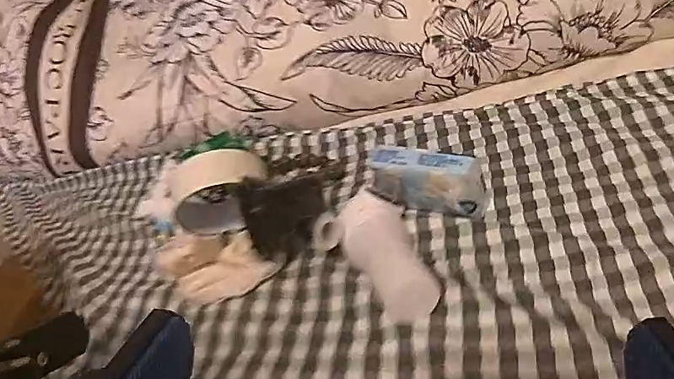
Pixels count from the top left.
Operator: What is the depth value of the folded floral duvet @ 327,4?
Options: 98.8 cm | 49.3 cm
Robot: 49.3 cm
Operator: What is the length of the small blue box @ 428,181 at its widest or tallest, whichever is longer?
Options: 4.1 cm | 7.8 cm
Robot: 7.8 cm
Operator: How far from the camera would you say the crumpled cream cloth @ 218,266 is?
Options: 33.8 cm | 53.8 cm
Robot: 33.8 cm
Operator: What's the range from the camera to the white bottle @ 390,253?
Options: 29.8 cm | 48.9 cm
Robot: 29.8 cm
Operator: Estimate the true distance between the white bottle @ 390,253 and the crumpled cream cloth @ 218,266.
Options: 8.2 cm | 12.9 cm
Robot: 12.9 cm
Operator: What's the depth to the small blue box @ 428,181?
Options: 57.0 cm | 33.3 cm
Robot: 33.3 cm
